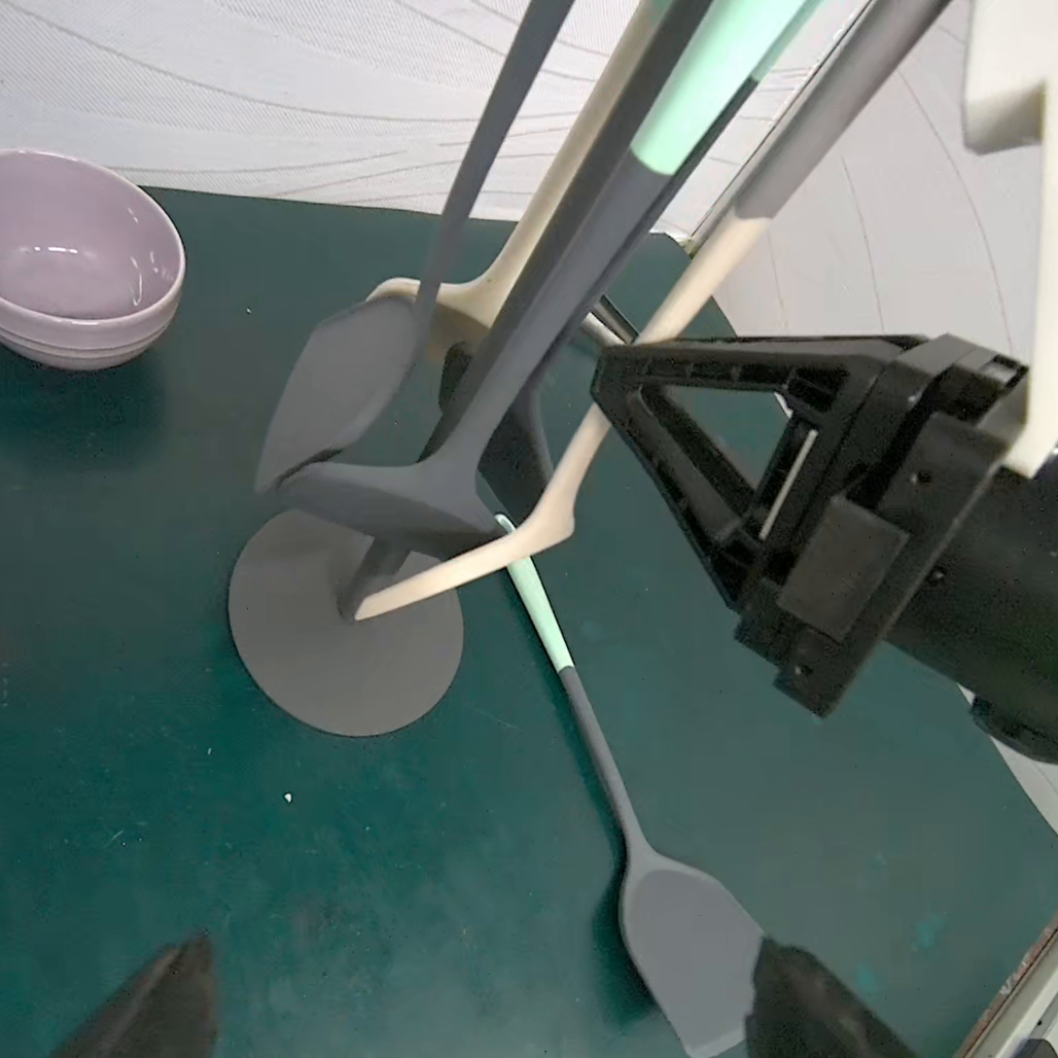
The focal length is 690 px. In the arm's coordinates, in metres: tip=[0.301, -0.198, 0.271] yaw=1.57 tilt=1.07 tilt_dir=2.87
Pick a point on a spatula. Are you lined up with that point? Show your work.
Spatula: pixel (690, 928)
Where the gripper would land, going straight down: (222, 1022)
Error right in the picture: about 0.242 m
Error up in the picture: about 0.042 m
Picture right, in the arm's axes = (cos(yaw), sin(yaw)) = (cos(1.57), sin(1.57)) = (0.001, 1.000)
Picture up, in the arm's axes = (-sin(yaw), cos(yaw)) = (-1.000, 0.001)
Move = error right * picture right + error up * picture up = 0.242 * (0.001, 1.000) + 0.042 * (-1.000, 0.001) = (-0.042, 0.242) m
Target = tip + move = (0.301, -0.198) + (-0.042, 0.242) = (0.259, 0.044) m
Length of the move = sqrt((-0.042)^2 + 0.242^2) = 0.246 m
Lined up (within 0.02 m)? 0.246 >= 0.02, so no
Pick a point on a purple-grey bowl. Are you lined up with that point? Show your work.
Purple-grey bowl: pixel (58, 246)
Where the gripper would land, going straight down: (222, 1022)
Error right in the picture: about -0.156 m
Error up in the picture: about 0.355 m
Picture right, in the arm's axes = (cos(yaw), sin(yaw)) = (cos(1.57), sin(1.57)) = (0.001, 1.000)
Picture up, in the arm's axes = (-sin(yaw), cos(yaw)) = (-1.000, 0.001)
Move = error right * picture right + error up * picture up = -0.156 * (0.001, 1.000) + 0.355 * (-1.000, 0.001) = (-0.355, -0.156) m
Target = tip + move = (0.301, -0.198) + (-0.355, -0.156) = (-0.054, -0.354) m
Length of the move = sqrt((-0.355)^2 + (-0.156)^2) = 0.388 m
Lined up (within 0.02 m)? 0.388 >= 0.02, so no
